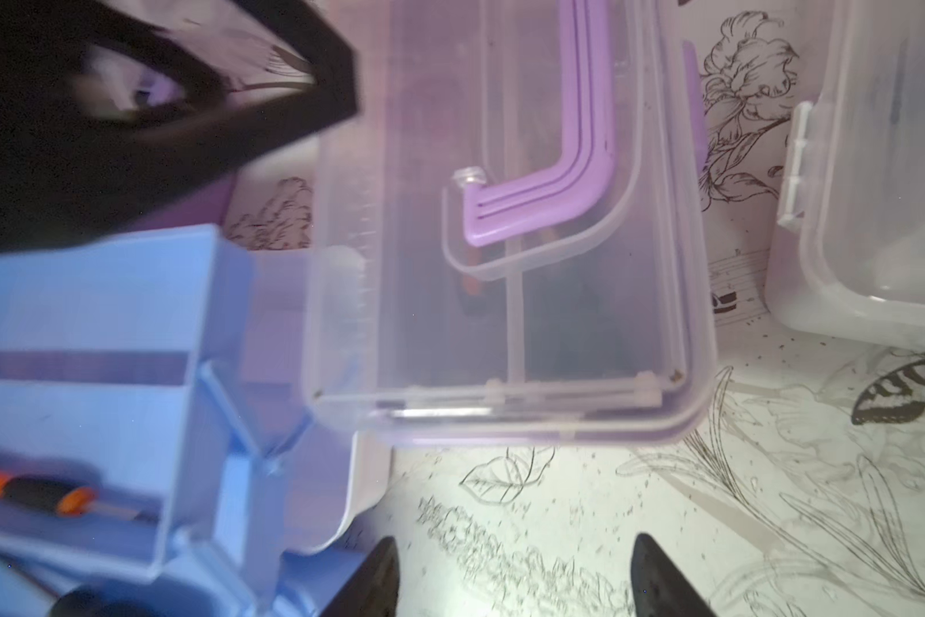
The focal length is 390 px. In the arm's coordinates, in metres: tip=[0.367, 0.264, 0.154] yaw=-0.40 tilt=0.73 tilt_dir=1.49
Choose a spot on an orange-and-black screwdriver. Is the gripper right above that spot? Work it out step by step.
Orange-and-black screwdriver: pixel (53, 498)
Spot straight below the gripper: (580, 487)
Gap right in the image ≈ -0.215 m
Gap up in the image ≈ 0.000 m
Image right, in the arm's axes = (cos(yaw), sin(yaw)) = (cos(-0.40), sin(-0.40)) = (0.921, -0.389)
Image up, in the arm's axes = (-sin(yaw), cos(yaw)) = (0.389, 0.921)
Move = gap right × image right + gap up × image up = -0.215 × (0.921, -0.389) + 0.000 × (0.389, 0.921) = (-0.198, 0.084) m
Goal = tip + move = (0.367, 0.264) + (-0.198, 0.084) = (0.169, 0.348) m
Distance to move = √((-0.198)² + 0.084²) = 0.215 m
Lined up (within 0.02 m)? 0.215 ≥ 0.02, so no
